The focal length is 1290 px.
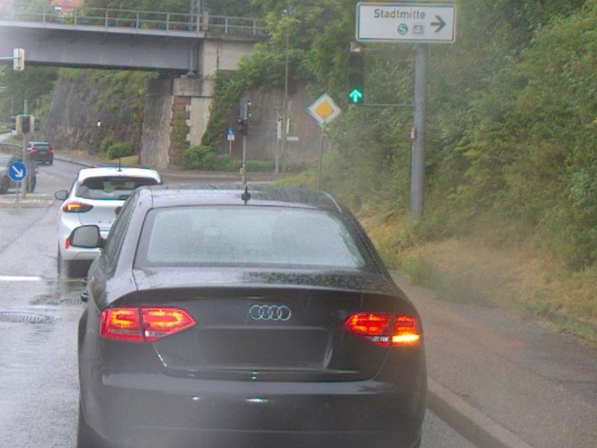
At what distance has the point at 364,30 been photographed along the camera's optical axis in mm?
20856

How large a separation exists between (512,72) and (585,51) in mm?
1473

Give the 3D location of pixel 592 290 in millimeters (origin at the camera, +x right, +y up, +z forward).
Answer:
(2948, -632, 13512)

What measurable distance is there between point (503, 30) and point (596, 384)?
1327cm

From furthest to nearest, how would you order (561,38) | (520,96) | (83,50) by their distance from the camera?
(83,50), (520,96), (561,38)

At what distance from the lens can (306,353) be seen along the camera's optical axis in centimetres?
591

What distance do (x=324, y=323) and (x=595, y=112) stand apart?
934cm

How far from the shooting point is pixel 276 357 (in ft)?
19.3

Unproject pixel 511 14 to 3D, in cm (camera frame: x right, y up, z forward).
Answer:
(384, 365, 2391)

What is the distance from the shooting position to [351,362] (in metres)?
5.87

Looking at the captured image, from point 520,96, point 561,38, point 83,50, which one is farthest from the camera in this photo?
point 83,50

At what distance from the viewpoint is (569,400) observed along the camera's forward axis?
857 cm

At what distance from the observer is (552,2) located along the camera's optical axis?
67.7ft

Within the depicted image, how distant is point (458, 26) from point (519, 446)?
1556 centimetres

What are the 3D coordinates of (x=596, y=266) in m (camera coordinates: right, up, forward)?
(3.22, -0.43, 14.54)

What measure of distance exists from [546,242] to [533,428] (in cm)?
992

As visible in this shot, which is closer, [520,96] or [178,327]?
[178,327]

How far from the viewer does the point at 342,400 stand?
230 inches

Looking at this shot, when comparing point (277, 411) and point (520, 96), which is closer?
point (277, 411)

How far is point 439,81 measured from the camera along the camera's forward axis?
23.6 m

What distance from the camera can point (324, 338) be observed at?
596cm

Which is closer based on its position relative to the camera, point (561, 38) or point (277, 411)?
point (277, 411)

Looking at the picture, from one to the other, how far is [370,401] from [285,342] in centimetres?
45
